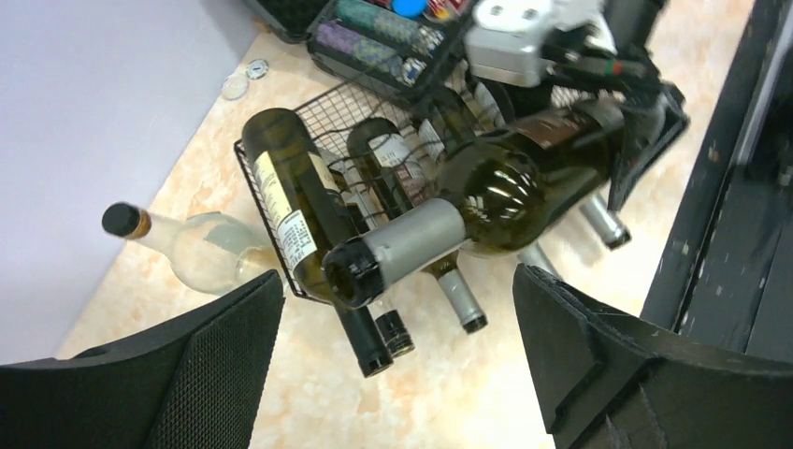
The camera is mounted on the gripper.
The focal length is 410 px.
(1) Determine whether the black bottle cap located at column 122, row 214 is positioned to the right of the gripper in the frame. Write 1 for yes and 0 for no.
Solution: 0
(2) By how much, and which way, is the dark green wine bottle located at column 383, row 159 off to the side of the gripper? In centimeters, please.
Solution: 2.4 centimeters to the left
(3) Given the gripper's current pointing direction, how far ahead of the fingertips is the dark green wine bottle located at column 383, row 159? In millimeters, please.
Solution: 295 millimeters
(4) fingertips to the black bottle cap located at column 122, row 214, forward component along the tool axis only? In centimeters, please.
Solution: 13.8 centimeters
